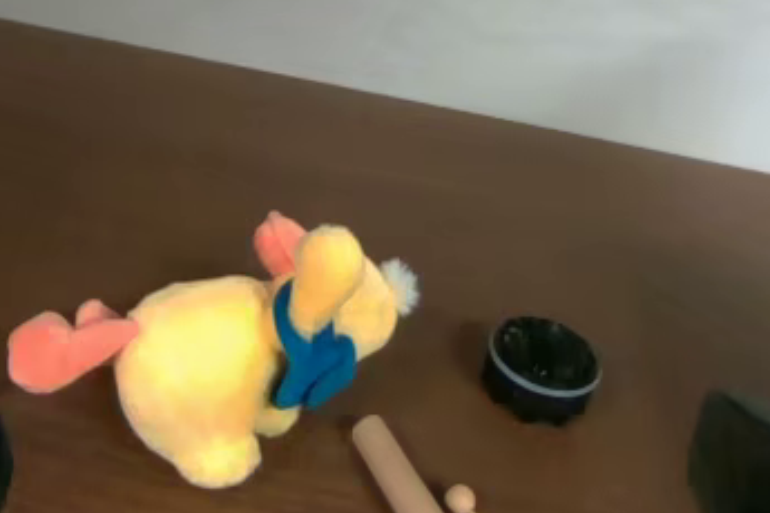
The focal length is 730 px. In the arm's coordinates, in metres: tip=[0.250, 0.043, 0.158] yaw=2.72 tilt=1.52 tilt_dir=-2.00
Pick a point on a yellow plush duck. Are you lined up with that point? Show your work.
Yellow plush duck: pixel (235, 349)
Spot straight below the gripper: below the picture
Gap right in the picture ≈ -0.027 m
Gap up in the picture ≈ 0.135 m
Picture right, in the arm's axes = (cos(yaw), sin(yaw)) = (cos(2.72), sin(2.72)) = (-0.912, 0.409)
Picture up, in the arm's axes = (-sin(yaw), cos(yaw)) = (-0.409, -0.912)
Move = gap right × picture right + gap up × picture up = -0.027 × (-0.912, 0.409) + 0.135 × (-0.409, -0.912) = (-0.031, -0.134) m
New position = tip + move = (0.250, 0.043) + (-0.031, -0.134) = (0.219, -0.091) m
Length of the move = √((-0.031)² + (-0.134)²) = 0.138 m
Lined up (within 0.02 m)? 0.138 ≥ 0.02, so no
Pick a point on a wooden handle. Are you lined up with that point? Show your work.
Wooden handle: pixel (400, 482)
Spot straight below the gripper: below the picture
Gap right in the picture ≈ 0.041 m
Gap up in the picture ≈ 0.118 m
Picture right, in the arm's axes = (cos(yaw), sin(yaw)) = (cos(2.72), sin(2.72)) = (-0.912, 0.409)
Picture up, in the arm's axes = (-sin(yaw), cos(yaw)) = (-0.409, -0.912)
Move = gap right × picture right + gap up × picture up = 0.041 × (-0.912, 0.409) + 0.118 × (-0.409, -0.912) = (-0.086, -0.091) m
New position = tip + move = (0.250, 0.043) + (-0.086, -0.091) = (0.164, -0.048) m
Length of the move = √((-0.086)² + (-0.091)²) = 0.125 m
Lined up (within 0.02 m)? 0.125 ≥ 0.02, so no
